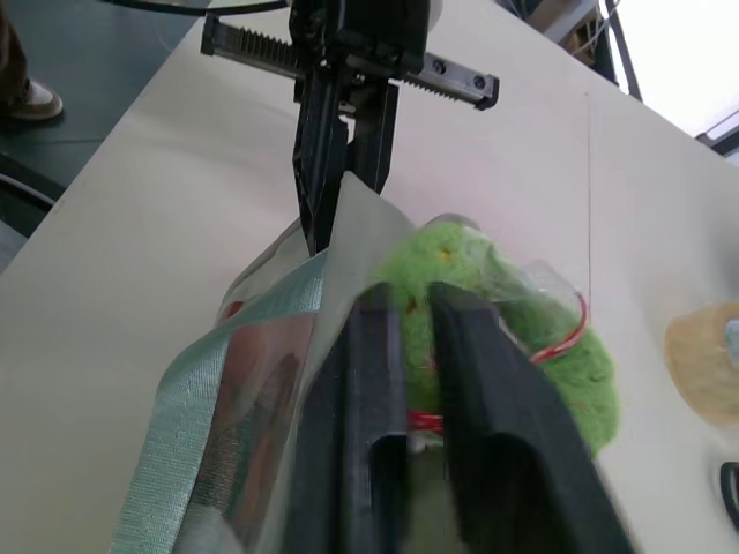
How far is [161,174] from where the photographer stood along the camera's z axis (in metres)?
0.281

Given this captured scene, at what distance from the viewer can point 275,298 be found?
15.1 centimetres

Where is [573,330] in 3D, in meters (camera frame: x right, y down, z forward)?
(0.052, 0.013, 0.112)

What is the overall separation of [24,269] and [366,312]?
0.748 feet

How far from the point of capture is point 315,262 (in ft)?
0.459

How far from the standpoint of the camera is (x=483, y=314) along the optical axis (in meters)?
0.078

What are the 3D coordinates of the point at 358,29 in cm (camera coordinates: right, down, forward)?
(-0.2, -8.4, 15.4)

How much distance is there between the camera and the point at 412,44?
164 millimetres

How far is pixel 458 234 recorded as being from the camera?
0.365 feet

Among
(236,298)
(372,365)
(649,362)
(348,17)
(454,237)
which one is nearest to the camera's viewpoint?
(372,365)

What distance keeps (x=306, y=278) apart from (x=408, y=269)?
0.149 feet

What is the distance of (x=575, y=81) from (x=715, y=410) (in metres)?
0.435

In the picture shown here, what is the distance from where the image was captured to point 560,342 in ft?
0.368

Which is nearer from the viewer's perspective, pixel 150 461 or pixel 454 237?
pixel 454 237

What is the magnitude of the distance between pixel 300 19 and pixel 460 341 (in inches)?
5.78

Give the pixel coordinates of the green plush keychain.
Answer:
(508, 312)

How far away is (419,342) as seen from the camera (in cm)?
9.1

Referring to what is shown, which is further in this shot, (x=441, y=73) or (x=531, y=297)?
(x=441, y=73)
